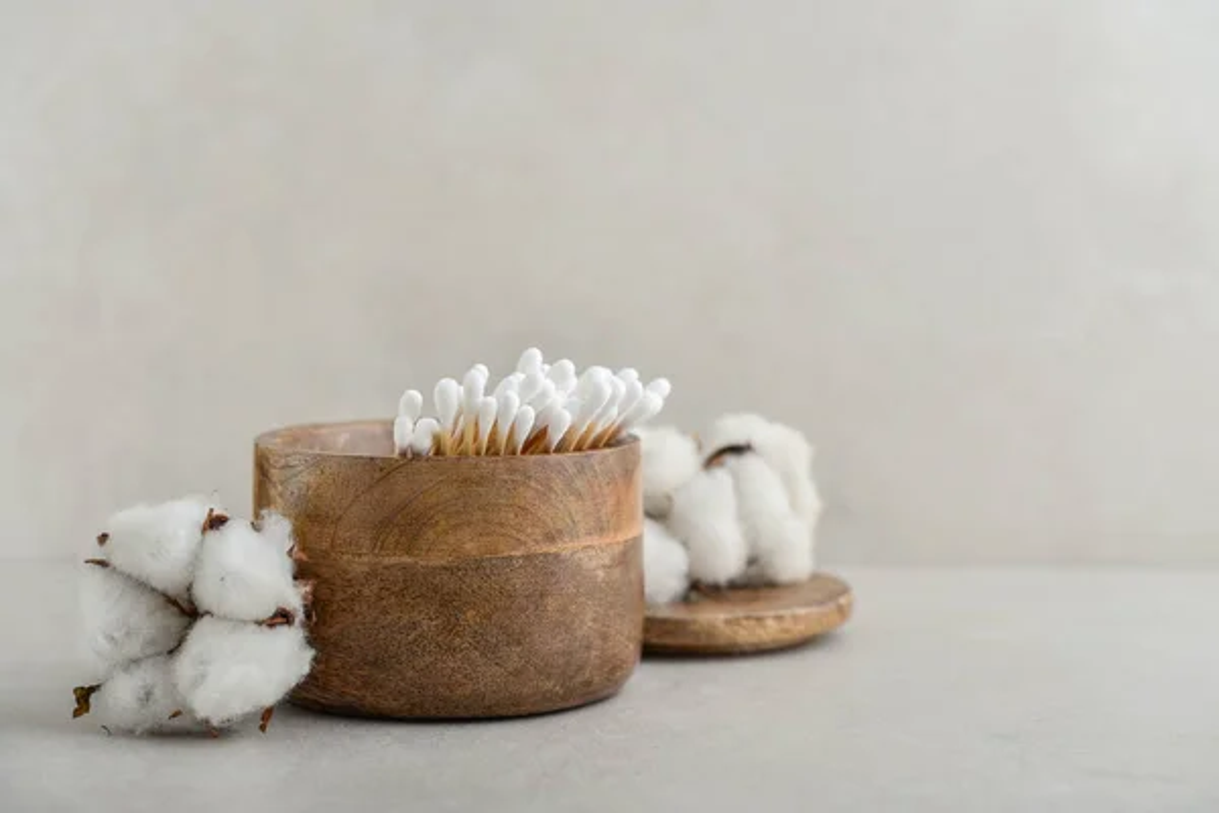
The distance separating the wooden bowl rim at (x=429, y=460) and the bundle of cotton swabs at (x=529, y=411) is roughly 0.028 m.
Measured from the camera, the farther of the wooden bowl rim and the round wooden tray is the round wooden tray.
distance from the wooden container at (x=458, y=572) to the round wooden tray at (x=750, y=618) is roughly 0.116 m
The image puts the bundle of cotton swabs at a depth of 0.565 m.
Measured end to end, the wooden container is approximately 0.093 m.
